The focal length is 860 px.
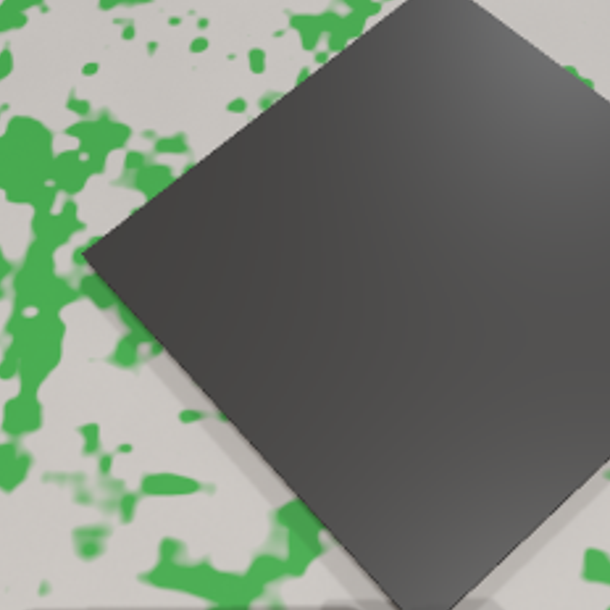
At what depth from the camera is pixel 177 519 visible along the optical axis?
0.410 ft

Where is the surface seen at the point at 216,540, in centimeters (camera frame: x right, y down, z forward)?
(-1.3, 3.4, 12.3)

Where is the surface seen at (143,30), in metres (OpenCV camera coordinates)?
(-0.030, -0.051, 0.168)

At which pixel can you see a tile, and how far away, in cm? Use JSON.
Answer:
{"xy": [443, 290], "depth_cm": 13.2}

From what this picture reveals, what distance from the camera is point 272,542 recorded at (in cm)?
12.2

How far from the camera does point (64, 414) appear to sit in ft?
0.442

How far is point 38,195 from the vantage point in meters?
0.154

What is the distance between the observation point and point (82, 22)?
0.559ft

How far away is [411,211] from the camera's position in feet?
0.455

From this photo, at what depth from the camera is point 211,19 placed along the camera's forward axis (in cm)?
16.7

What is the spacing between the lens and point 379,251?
136 mm
